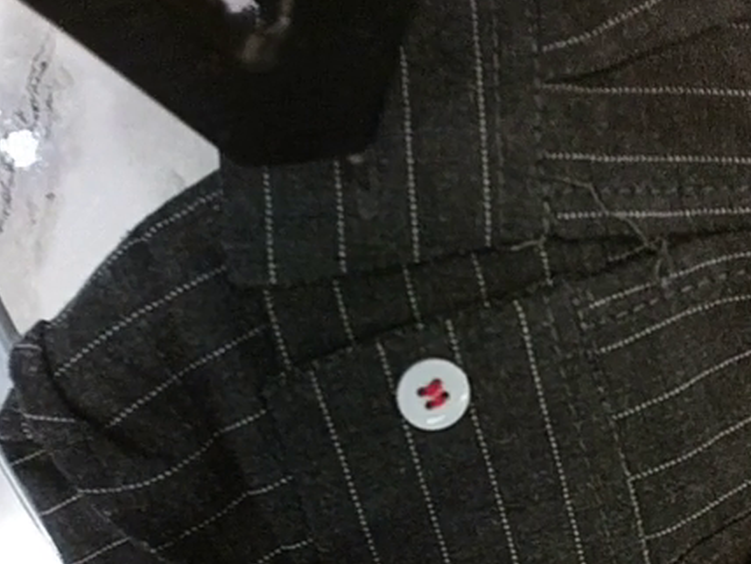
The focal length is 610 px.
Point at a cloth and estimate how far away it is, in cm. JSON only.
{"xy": [648, 195], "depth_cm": 8.9}
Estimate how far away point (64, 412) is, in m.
0.08
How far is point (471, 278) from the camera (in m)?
0.09
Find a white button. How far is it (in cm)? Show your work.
Pixel: (434, 389)
Opposite edges: (397, 394), (469, 394)
Span in the image = 469 − 397 = 72 px
Physical span ≈ 1.1 cm
Distance from the camera = focal length × physical span / span in the image = 610 × 1.1 / 72 = 9.3 cm
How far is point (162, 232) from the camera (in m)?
0.09
